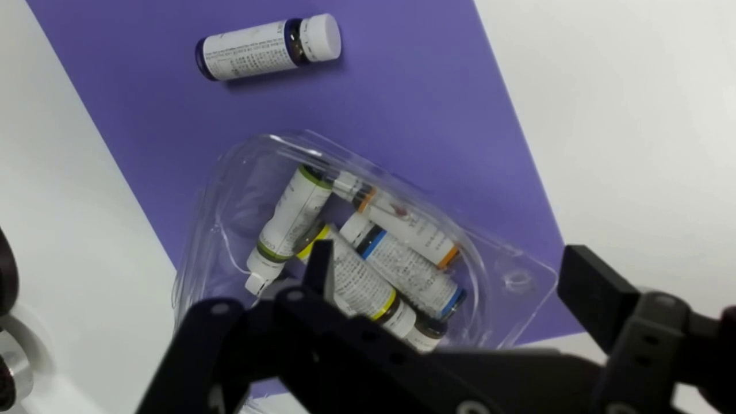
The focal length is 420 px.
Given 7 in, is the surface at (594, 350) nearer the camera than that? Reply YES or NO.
NO

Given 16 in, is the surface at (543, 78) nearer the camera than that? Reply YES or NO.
YES

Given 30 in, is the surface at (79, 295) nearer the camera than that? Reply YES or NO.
YES

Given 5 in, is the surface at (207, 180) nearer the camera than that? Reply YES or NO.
NO

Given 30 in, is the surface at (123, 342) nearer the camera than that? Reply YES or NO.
YES

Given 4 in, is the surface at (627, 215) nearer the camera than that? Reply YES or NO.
NO

